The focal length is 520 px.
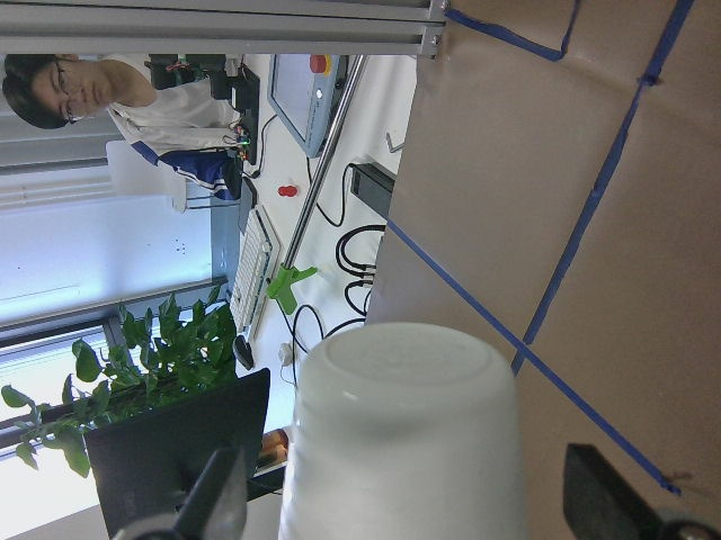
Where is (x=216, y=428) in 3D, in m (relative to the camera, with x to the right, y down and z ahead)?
(-0.283, 0.305, 0.983)

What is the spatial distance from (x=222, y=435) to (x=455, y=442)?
983 mm

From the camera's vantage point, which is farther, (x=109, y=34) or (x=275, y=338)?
(x=275, y=338)

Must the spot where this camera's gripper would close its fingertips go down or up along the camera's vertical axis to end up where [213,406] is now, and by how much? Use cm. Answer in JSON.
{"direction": "down", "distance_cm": 19.3}

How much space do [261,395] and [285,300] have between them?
0.188m

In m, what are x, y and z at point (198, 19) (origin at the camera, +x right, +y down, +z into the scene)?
(-0.121, -0.179, 0.376)

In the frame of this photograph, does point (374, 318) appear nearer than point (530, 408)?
No

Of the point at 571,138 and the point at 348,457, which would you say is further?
the point at 571,138

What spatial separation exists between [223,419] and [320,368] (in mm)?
927

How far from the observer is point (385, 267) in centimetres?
68.0

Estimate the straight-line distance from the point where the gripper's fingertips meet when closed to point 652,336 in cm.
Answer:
30.3

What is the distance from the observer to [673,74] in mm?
337

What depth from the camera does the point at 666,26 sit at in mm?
334

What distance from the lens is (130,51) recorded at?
0.367 metres

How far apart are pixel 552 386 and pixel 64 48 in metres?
0.473

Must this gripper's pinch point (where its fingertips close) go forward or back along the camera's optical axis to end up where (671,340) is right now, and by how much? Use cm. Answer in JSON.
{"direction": "forward", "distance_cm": 21.5}

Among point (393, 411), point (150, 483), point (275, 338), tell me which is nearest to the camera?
point (393, 411)

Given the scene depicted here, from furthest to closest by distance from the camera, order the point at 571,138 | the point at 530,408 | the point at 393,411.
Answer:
the point at 530,408 → the point at 571,138 → the point at 393,411

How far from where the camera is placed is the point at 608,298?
41.1cm

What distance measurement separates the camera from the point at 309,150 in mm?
892

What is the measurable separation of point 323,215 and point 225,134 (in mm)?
697

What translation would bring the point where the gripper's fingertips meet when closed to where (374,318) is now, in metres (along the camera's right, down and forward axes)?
(0.000, 0.013, 0.574)

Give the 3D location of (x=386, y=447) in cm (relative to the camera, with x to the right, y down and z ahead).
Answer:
(0.4, 4.0, 11.4)

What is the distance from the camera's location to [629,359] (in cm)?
40.7

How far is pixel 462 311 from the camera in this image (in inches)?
22.30

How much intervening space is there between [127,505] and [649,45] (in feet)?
3.543

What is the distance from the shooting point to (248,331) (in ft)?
4.820
